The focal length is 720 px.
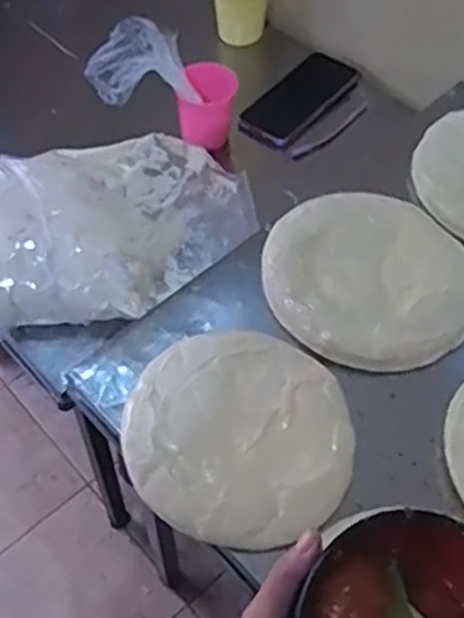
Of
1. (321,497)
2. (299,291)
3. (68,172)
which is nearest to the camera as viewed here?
(321,497)

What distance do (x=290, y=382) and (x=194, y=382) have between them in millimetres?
85

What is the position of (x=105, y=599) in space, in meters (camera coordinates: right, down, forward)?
(-0.234, 0.539, 1.304)

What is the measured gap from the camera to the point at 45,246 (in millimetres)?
753

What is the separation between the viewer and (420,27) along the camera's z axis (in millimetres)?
1006

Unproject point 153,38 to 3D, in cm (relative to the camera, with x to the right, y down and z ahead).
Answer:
(-9.5, -31.9, 86.4)

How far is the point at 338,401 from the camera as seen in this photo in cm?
65.1

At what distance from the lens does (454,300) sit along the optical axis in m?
0.71

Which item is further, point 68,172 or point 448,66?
point 448,66

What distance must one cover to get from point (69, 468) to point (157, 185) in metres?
0.79

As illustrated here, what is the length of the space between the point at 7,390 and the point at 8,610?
0.46 meters

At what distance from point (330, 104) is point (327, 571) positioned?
739 millimetres

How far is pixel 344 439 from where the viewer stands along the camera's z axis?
62.7 centimetres

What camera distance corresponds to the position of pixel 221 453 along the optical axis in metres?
0.61

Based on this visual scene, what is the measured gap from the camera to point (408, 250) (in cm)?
74.5

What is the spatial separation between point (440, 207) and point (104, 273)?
35.6 cm

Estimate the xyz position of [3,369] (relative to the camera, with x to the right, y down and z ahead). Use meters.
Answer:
(-0.514, 0.136, 1.578)

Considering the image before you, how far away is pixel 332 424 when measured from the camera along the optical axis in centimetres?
63.3

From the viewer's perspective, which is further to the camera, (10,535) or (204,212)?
(10,535)

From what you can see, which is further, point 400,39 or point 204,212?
point 400,39

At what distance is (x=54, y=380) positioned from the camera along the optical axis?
79.4 centimetres

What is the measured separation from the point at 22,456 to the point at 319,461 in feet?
3.31

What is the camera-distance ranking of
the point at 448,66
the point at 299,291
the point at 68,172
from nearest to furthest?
1. the point at 299,291
2. the point at 68,172
3. the point at 448,66
